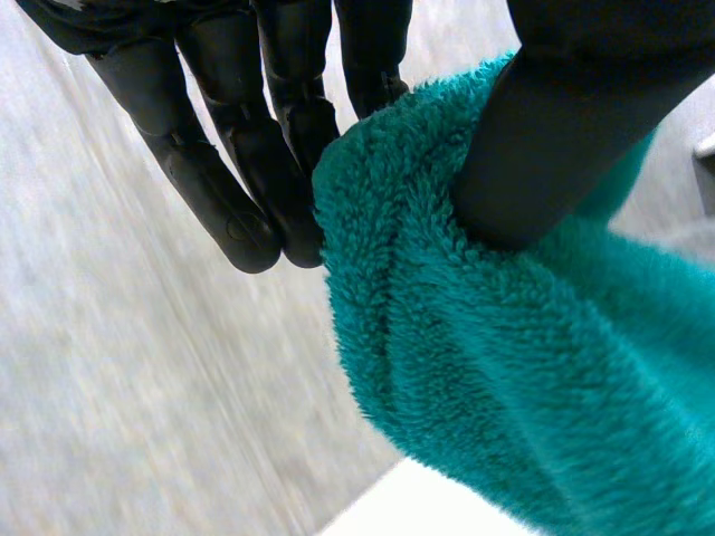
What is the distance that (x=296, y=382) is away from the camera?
2.109 feet

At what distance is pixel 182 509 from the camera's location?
0.55 m

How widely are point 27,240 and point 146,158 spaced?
0.565 ft

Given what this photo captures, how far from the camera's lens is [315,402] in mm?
652

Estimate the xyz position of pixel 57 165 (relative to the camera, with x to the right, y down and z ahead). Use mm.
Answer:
(-366, -129, 528)

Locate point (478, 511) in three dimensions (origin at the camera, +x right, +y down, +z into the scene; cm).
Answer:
(14.4, 28.9, 52.4)

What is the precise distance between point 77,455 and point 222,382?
17.8 centimetres

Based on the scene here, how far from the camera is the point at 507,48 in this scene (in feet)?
2.88

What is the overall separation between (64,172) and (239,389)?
1.153 ft

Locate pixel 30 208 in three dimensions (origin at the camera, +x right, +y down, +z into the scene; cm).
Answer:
(-38.5, -7.5, 51.1)

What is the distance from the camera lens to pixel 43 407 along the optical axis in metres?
0.49

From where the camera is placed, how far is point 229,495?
57.5cm

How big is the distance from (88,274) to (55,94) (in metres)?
0.23

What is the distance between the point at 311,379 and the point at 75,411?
0.30 m

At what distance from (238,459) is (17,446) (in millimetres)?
247

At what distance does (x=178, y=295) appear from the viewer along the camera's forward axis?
578mm

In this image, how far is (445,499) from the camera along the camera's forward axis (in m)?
0.57

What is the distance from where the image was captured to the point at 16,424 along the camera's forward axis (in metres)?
0.48
